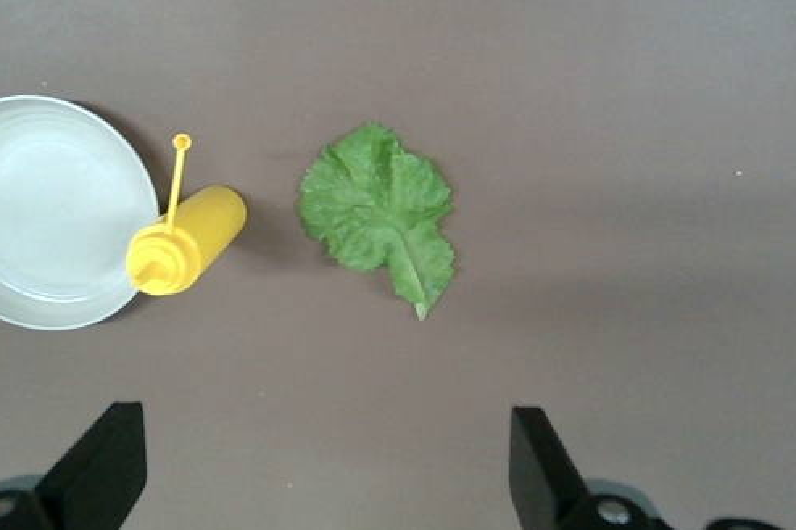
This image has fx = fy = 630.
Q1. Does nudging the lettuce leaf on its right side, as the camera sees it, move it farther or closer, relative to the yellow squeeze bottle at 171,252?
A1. closer

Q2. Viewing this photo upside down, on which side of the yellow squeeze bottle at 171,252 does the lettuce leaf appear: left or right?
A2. left

